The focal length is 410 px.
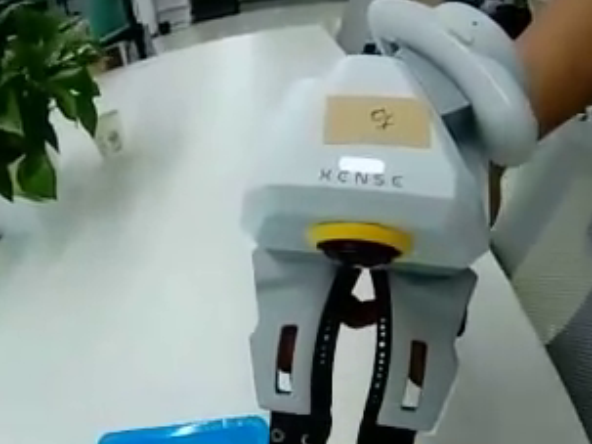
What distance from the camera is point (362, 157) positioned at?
93 mm

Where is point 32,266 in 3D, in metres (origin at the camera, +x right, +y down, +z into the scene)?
(-0.373, 0.045, 0.496)

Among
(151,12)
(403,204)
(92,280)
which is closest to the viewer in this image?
(403,204)

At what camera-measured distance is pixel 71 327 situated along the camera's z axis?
1.274 feet

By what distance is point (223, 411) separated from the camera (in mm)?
291

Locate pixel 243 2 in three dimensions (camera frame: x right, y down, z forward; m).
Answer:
(-0.820, -3.343, 5.583)

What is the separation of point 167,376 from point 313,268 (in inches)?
9.32

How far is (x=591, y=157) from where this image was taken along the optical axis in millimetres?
302

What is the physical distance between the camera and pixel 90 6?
135.4cm

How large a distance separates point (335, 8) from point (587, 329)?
553.8 centimetres

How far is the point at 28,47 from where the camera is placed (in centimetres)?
46.8

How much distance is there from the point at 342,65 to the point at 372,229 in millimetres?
48

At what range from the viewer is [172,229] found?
19.61 inches

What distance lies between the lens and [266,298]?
0.156 m

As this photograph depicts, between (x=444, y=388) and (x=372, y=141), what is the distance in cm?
9.6

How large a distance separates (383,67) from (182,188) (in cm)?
50.5

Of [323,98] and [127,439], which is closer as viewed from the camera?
[323,98]

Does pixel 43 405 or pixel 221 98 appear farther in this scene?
pixel 221 98

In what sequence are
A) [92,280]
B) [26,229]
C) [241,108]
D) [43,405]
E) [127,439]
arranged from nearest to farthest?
[127,439] < [43,405] < [92,280] < [26,229] < [241,108]

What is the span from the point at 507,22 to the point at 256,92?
4.687 metres

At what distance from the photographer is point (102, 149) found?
27.54 inches

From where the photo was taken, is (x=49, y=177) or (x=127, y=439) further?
(x=49, y=177)

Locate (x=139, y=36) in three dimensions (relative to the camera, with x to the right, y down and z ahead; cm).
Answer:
(-67.7, -83.7, 158.9)
